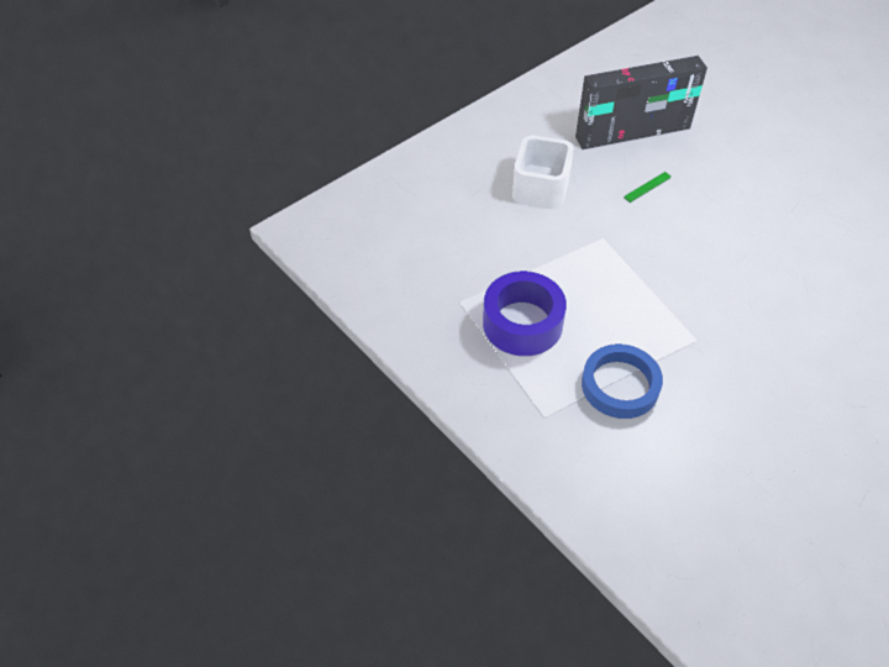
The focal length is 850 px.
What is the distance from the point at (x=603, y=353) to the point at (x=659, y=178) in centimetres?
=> 38.3 cm.
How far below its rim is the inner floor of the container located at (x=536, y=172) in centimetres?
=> 5.4 cm.
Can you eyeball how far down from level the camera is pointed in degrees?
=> 53 degrees.
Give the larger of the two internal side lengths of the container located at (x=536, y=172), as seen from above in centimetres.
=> 7.8 cm.
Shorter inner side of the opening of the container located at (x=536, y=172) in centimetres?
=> 6.6 cm.
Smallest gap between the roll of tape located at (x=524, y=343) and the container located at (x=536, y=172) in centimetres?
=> 17.7 cm.
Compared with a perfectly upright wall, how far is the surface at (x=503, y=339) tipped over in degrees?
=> 0 degrees.
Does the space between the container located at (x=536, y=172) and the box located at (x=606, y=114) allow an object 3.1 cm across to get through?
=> Yes.
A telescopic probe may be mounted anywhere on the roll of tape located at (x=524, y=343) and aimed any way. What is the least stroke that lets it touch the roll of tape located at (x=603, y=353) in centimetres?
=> 5.4 cm.
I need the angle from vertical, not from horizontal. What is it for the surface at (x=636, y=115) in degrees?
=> 0 degrees.
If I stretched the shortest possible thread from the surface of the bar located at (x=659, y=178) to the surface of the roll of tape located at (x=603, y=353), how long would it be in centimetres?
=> 29.6 cm.
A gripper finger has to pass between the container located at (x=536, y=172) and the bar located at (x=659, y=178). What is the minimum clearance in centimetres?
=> 9.1 cm.
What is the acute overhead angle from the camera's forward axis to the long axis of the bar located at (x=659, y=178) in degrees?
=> 53 degrees.
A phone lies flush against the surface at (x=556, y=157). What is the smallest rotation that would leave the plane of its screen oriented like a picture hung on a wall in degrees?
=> 0 degrees.
